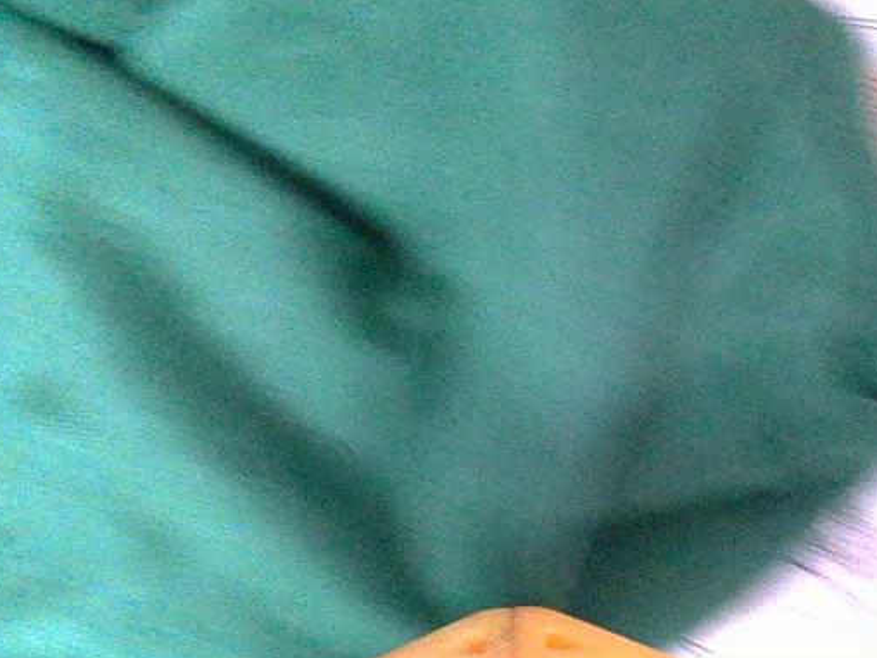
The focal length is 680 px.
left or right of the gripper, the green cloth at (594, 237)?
Right.
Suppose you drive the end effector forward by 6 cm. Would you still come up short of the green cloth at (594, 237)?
No.
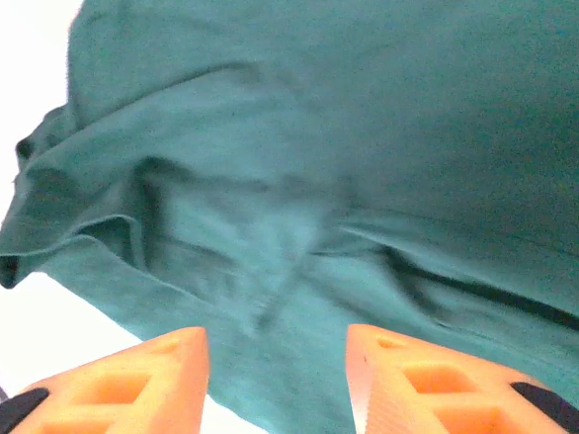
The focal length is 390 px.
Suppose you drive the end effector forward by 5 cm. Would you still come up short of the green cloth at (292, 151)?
Yes.
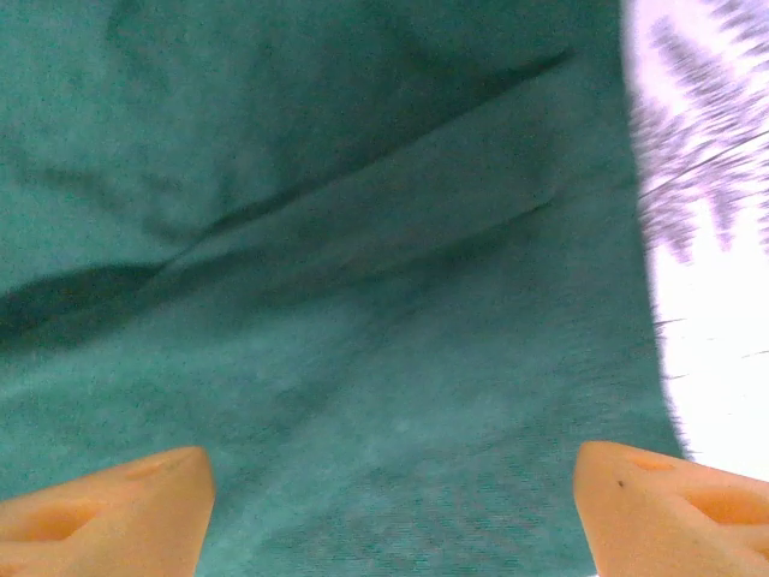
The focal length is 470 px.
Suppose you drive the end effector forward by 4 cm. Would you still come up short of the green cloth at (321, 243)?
Yes.
